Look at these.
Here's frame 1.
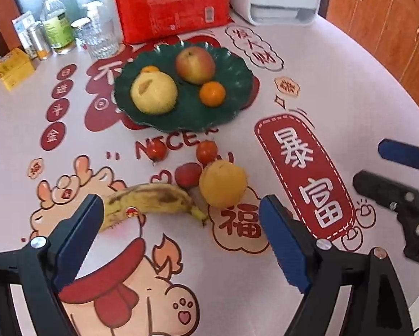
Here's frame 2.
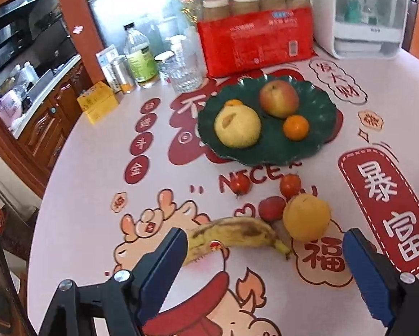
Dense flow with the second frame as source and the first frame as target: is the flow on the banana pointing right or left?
left
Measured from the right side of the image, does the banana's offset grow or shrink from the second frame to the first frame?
grow
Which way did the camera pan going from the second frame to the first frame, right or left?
right
